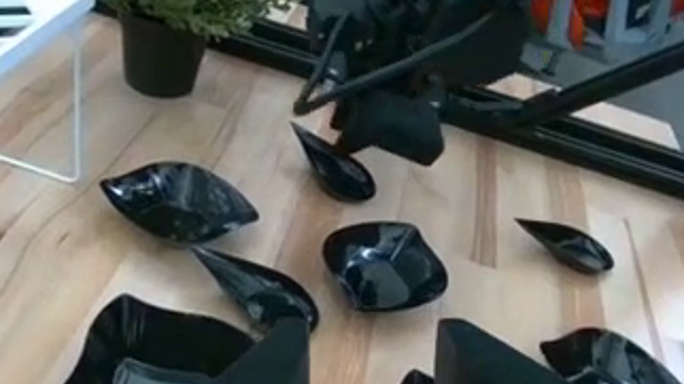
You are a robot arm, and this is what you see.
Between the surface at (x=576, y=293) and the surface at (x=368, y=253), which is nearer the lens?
the surface at (x=368, y=253)

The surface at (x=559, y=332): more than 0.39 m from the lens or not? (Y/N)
Y

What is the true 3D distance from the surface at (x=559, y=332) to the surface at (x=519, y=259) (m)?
roughly 0.079 m

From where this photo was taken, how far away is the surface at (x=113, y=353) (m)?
roughly 0.371 m

